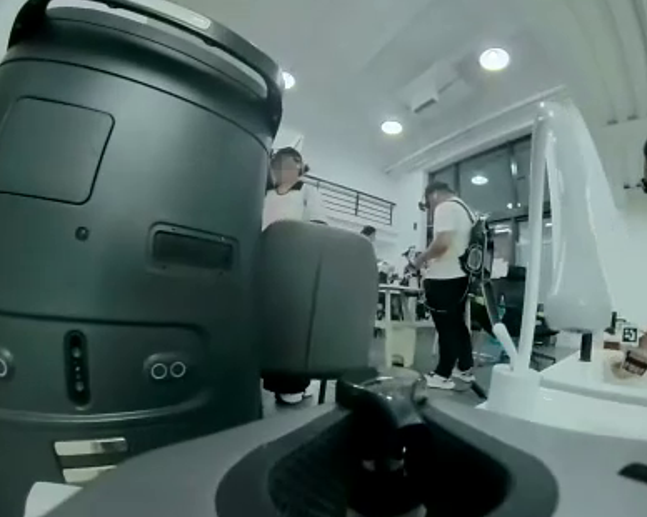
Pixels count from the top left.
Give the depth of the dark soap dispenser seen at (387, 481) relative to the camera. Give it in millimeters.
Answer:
Depth: 86 millimeters.
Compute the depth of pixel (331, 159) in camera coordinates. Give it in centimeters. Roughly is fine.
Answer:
Somewhere near 630 centimeters.
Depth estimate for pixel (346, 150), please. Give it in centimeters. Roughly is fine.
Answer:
It's about 645 centimeters away.
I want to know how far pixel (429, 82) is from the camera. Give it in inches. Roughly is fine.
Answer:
It's 163 inches away.
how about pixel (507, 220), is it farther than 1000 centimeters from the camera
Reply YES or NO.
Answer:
NO.
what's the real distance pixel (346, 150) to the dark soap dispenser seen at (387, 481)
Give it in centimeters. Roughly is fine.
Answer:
Straight line: 704 centimeters.
